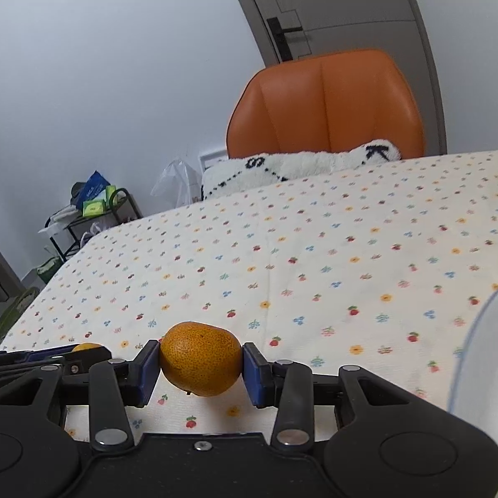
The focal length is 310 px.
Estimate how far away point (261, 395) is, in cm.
9.8
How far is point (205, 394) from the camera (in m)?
0.13
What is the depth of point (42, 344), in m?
0.29
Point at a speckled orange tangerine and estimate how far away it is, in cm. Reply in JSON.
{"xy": [199, 356], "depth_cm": 12.5}
